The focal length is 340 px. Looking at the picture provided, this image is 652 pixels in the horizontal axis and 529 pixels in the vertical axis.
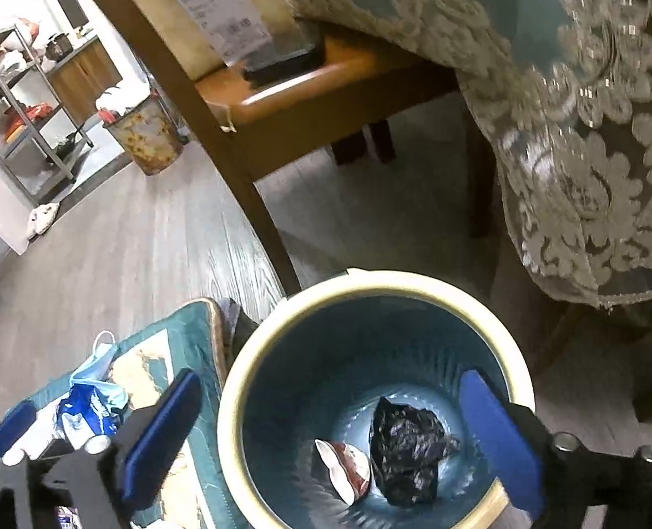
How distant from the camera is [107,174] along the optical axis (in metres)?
1.47

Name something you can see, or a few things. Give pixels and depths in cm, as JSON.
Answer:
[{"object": "blue face mask", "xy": [95, 371], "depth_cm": 35.5}, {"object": "mat", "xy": [203, 352], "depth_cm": 37.7}, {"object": "white-and-red wrapper", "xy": [344, 467], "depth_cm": 39.1}, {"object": "blue-white wrapper", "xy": [83, 418], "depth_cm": 30.1}, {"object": "crumpled black bag", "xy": [407, 454], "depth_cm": 38.7}]

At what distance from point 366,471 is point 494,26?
1.683 feet

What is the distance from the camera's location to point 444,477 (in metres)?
0.38

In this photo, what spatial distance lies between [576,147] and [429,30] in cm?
15.9

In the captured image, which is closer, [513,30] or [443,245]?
[513,30]

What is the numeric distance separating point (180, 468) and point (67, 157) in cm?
231.8

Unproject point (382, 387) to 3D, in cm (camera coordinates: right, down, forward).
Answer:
(8.0, 17.2, 45.4)

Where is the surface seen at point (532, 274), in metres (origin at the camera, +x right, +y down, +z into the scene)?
(0.172, 0.006, 0.248)

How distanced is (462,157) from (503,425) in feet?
2.69

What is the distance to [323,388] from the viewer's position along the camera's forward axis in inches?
15.99

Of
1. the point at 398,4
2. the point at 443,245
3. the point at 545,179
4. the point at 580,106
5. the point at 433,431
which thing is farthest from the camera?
the point at 443,245

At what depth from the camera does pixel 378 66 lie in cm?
28.8

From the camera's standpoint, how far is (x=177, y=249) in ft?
2.85

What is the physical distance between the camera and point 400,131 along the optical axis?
91.0 cm

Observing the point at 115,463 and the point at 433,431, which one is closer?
the point at 115,463

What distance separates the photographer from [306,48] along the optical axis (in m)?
0.28

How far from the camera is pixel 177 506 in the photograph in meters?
0.25
